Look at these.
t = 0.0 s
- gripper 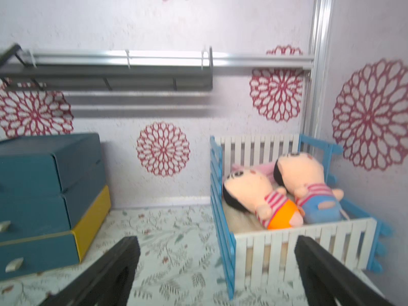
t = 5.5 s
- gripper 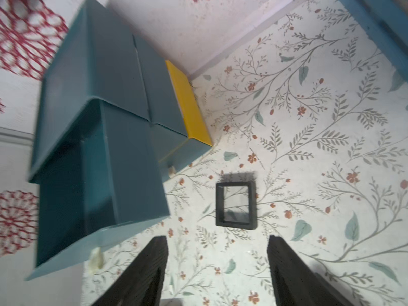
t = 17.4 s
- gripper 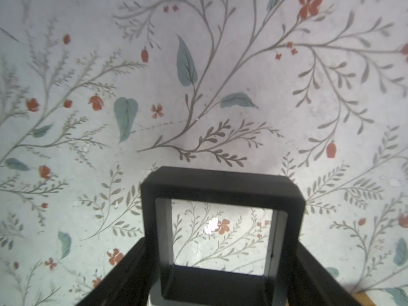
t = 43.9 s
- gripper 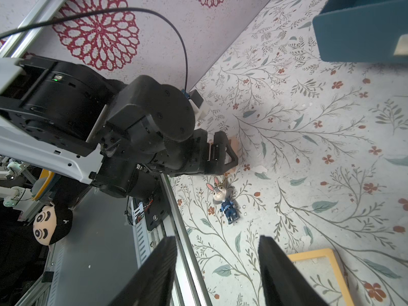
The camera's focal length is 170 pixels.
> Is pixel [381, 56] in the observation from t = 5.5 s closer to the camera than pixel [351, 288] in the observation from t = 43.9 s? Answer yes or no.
No.
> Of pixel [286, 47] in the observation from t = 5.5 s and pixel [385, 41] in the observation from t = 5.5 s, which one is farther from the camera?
Pixel [286, 47] in the observation from t = 5.5 s.
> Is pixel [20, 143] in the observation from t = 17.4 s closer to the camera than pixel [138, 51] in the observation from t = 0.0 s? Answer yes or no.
Yes.
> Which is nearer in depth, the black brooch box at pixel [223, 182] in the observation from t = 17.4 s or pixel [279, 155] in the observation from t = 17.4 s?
The black brooch box at pixel [223, 182] in the observation from t = 17.4 s.
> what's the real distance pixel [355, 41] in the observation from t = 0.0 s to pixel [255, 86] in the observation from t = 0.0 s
0.248 m.
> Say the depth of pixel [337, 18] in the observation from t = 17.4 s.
0.107 m.
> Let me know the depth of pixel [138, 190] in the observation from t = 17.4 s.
0.153 m.
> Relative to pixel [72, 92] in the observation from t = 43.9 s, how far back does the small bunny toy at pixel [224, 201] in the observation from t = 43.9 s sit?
0.124 m.
